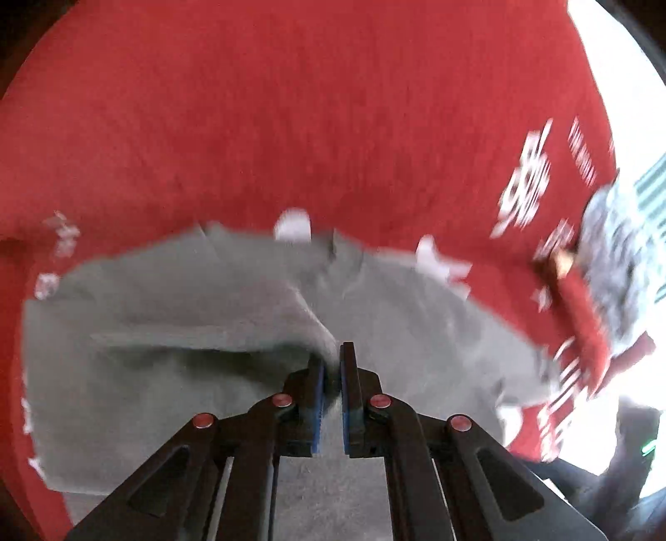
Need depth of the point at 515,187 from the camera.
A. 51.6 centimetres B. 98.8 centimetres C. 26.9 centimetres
C
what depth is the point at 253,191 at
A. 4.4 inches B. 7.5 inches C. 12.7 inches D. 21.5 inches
B
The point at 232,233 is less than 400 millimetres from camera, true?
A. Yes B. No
A
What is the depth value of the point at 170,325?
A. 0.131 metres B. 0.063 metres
A
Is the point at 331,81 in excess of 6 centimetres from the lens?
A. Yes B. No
A
